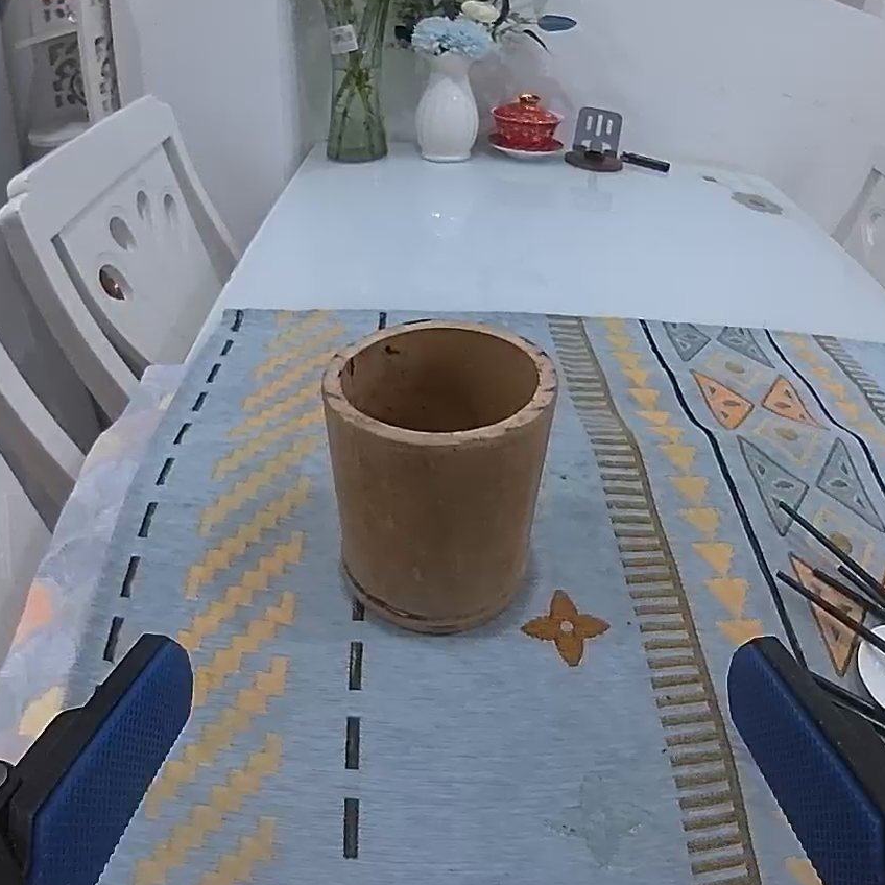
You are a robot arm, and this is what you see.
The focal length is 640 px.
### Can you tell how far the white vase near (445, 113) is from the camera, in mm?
841 mm

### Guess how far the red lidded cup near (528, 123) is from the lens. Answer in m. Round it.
0.86 m

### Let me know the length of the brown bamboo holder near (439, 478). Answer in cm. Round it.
15 cm

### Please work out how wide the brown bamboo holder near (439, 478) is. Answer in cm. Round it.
9 cm

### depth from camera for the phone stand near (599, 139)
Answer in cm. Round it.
89 cm

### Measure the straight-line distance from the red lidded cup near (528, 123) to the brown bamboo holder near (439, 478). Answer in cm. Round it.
81 cm

